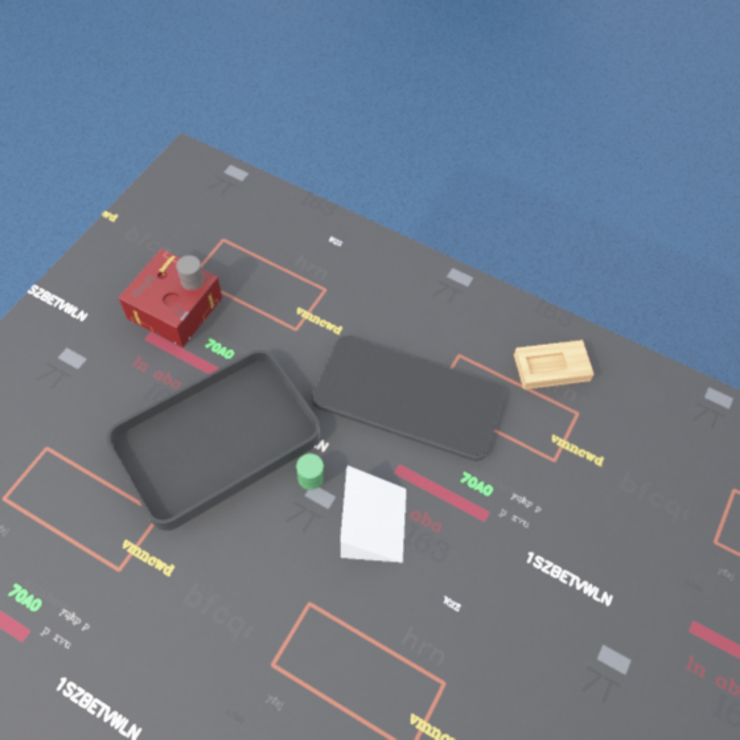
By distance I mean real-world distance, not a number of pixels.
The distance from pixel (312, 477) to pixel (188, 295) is 0.206 m.
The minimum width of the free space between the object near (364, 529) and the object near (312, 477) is 0.020 m.
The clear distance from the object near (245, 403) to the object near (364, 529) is 0.044 m.
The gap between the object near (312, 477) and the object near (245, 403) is 0.011 m.
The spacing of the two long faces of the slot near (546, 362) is 0.018 m.
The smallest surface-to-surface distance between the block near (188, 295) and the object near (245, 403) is 0.047 m.
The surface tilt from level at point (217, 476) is 0 degrees.
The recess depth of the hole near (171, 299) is 0.003 m.
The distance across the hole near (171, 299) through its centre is 0.015 m.
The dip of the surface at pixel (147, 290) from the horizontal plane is 0 degrees.
